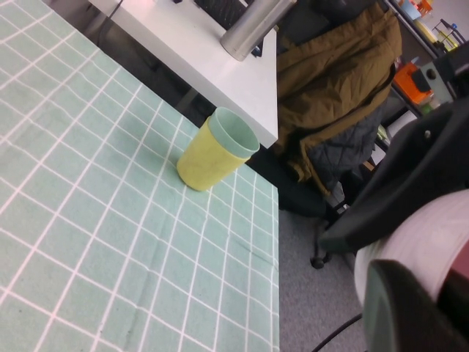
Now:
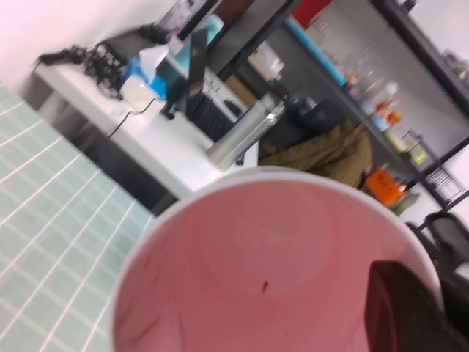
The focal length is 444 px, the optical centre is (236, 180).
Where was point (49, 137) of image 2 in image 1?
[40, 9]
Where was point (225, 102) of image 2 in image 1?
out of view
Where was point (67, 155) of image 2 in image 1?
[62, 30]
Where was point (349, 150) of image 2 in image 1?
[379, 38]
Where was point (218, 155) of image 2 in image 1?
[232, 43]
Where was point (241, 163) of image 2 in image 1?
[259, 55]
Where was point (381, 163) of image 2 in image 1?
[411, 56]
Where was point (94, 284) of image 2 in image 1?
[102, 164]
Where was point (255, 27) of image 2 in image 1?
out of view
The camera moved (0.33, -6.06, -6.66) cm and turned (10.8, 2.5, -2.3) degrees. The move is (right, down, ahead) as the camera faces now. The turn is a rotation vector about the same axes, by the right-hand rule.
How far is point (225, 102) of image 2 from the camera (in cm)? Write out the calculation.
In image 1: out of view, so can't triangulate
Depth: about 180.9 cm
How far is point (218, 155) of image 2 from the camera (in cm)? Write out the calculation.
In image 1: (232, 43)
Lens distortion: small
Corrected for the turn = (232, 43) rotated by (-10.8, -2.5, 2.3) degrees = (217, 130)
Shift in y = 130 - 155 = -25 px
Pixels from centre = 130 - 180 = -50 px
Depth = (focal length * move down - pixels from centre * move ahead) / shift = (444 * (-6.06) - (-50) * (-6.66)) / (-25) = (-2690.64 - 333) / (-25) = -3023.64 / (-25) = 120.9 cm
